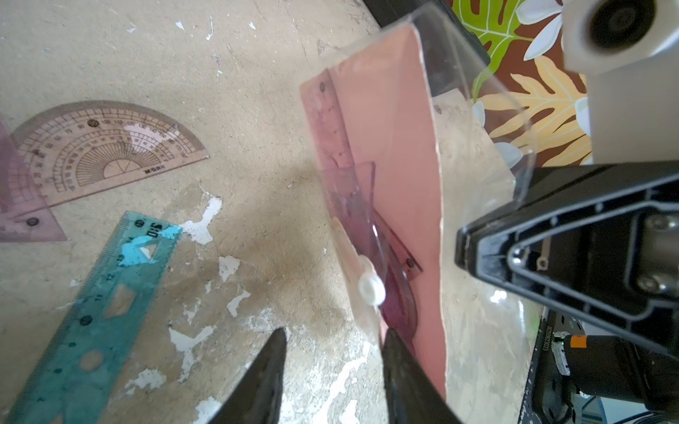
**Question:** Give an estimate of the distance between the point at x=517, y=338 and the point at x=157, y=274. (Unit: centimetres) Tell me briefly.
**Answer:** Approximately 38.7 centimetres.

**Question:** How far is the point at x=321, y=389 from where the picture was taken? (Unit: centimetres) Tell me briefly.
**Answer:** Its depth is about 16.2 centimetres.

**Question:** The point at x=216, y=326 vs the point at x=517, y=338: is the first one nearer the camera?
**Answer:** yes

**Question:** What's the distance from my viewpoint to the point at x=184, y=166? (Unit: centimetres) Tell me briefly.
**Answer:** 16.6 centimetres.

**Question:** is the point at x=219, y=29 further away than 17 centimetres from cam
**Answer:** yes

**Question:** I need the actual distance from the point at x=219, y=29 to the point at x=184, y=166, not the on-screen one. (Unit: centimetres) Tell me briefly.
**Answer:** That's roughly 14.3 centimetres.

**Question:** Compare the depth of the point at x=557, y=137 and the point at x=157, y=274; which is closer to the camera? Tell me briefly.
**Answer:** The point at x=157, y=274 is nearer.

